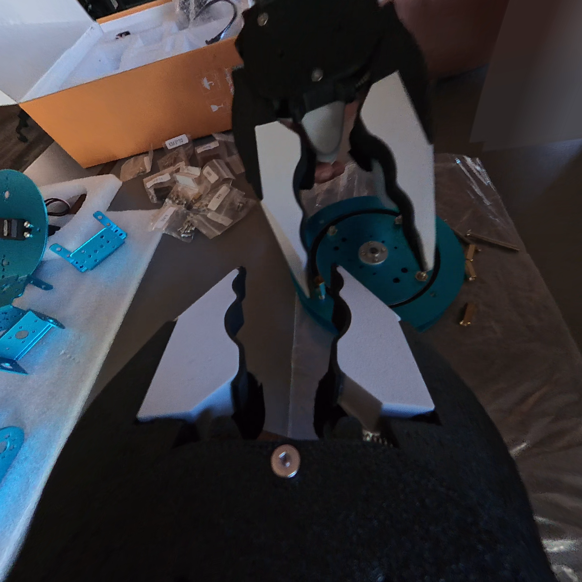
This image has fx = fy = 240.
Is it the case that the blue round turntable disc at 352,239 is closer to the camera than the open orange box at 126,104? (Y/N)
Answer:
Y.
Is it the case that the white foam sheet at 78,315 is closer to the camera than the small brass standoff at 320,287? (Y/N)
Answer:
N.
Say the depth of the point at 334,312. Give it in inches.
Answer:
4.5 in.
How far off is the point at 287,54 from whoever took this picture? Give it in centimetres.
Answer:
12.8 cm.
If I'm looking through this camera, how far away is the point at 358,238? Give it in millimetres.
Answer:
186 mm.
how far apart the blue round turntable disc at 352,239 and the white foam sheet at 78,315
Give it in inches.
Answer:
9.8 in.
